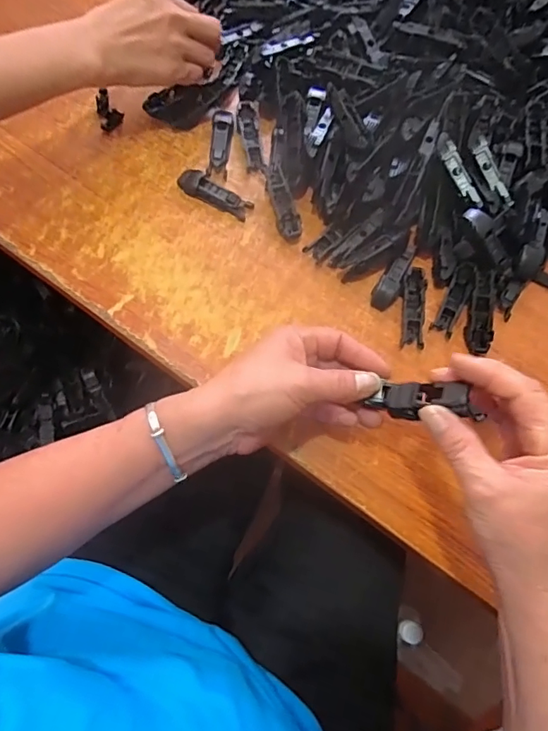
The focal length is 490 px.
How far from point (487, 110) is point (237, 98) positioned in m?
0.237

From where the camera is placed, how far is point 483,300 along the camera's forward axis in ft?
1.418

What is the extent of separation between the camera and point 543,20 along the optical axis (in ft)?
1.634

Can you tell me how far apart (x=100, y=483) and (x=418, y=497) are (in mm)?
247

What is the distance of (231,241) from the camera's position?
45.3 cm

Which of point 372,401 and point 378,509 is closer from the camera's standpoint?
point 372,401

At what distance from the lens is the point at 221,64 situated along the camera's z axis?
501 millimetres

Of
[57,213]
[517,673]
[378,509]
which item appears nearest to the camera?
[517,673]

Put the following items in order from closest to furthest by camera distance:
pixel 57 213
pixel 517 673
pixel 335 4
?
pixel 517 673 < pixel 57 213 < pixel 335 4

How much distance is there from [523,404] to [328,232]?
24.2 centimetres

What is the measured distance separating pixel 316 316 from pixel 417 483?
0.165 m

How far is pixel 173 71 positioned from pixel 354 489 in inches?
15.30

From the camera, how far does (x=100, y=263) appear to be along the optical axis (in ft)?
1.426

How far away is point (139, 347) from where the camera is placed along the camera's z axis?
41.6 centimetres

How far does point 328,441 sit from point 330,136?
0.886 feet

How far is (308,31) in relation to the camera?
0.485 metres

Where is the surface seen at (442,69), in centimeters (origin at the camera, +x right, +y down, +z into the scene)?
(15.9, -27.9, 47.8)

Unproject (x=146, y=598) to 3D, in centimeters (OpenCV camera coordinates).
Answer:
(-11.4, 20.8, 42.4)

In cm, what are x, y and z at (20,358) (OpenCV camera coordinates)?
(-37.9, -1.0, 72.1)

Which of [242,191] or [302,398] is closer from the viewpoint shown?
[302,398]

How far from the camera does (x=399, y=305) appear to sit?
1.458 feet

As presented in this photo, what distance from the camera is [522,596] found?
27.7 centimetres
